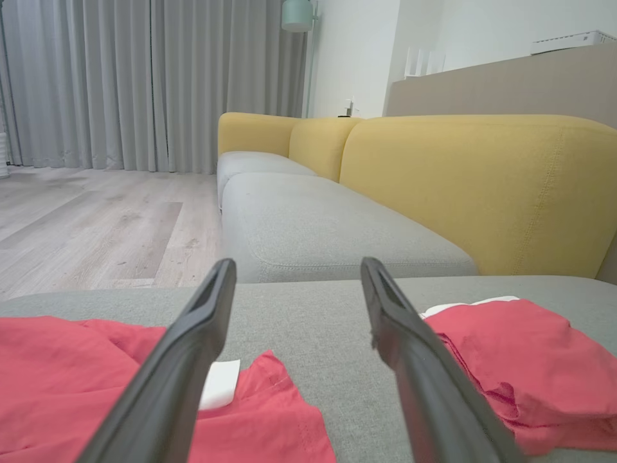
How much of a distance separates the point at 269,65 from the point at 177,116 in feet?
3.664

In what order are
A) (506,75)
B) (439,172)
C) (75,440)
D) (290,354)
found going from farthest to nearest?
(506,75), (439,172), (290,354), (75,440)

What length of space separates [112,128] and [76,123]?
0.325 metres

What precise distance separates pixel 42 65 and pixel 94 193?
166.3 centimetres

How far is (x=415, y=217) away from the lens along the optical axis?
1070mm

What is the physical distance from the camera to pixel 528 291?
49.5 cm

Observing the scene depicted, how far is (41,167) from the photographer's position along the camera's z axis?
3.021m

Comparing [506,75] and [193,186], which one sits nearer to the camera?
[506,75]

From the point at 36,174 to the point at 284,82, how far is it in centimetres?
257.1

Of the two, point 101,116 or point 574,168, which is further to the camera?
point 101,116

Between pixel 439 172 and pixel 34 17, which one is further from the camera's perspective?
pixel 34 17

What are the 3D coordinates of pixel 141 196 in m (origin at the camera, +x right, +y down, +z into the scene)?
(-1.256, -0.265, 2.321)

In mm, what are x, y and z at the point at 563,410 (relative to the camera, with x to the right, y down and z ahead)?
(181, 126, 213)

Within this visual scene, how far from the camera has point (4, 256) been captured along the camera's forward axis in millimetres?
1190

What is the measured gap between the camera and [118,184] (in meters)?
2.621

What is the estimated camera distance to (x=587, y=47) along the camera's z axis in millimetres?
864

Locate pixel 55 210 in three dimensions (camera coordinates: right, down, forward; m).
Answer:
(-1.511, -0.127, 1.792)

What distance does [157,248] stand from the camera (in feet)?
4.677

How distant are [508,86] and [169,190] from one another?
2.360m

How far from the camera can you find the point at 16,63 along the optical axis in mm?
2730

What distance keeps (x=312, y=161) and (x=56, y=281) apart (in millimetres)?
1541

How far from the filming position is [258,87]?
11.251 ft

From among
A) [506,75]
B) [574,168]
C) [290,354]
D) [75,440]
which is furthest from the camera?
[506,75]
